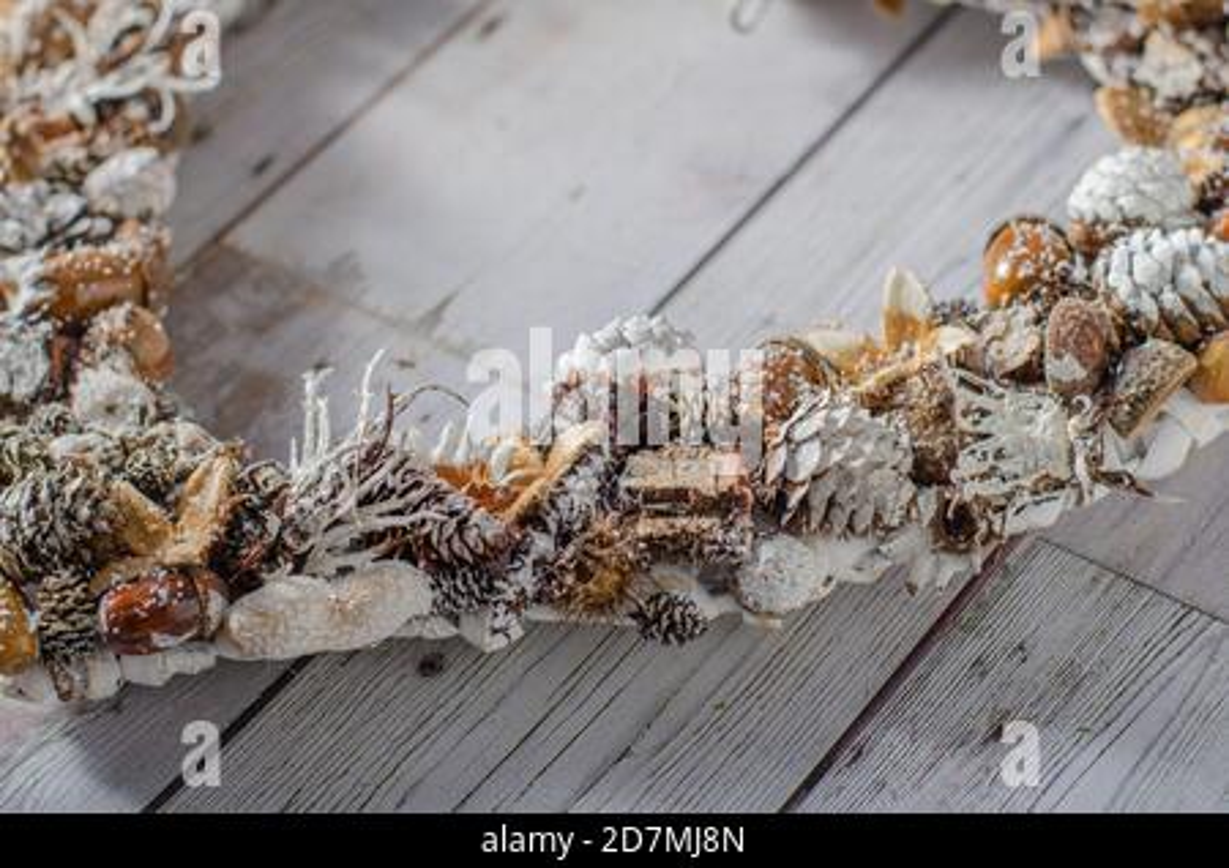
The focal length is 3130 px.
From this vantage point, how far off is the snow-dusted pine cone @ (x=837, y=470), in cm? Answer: 62.2 cm
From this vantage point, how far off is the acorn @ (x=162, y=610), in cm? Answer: 60.7 cm
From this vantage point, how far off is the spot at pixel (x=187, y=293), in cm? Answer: 73.0 cm
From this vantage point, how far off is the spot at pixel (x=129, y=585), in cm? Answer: 60.9 cm
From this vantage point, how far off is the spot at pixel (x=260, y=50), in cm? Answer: 79.0 cm
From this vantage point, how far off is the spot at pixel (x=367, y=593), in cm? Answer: 61.7 cm
